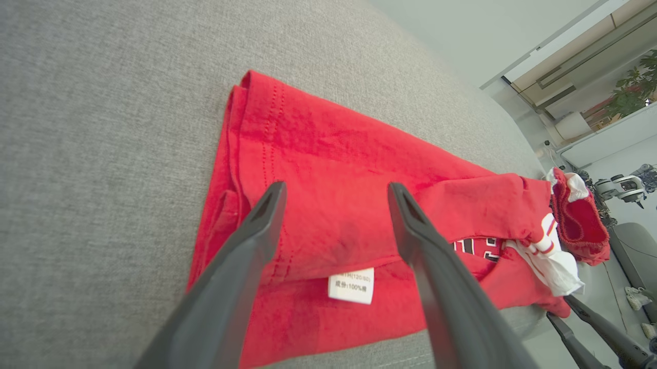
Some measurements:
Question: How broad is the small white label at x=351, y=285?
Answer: The small white label at x=351, y=285 is roughly 14 mm across.

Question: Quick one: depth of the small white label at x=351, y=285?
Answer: The distance between the camera and the small white label at x=351, y=285 comes out to 122 mm.

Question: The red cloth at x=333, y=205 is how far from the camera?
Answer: The distance between the lens and the red cloth at x=333, y=205 is 131 mm.

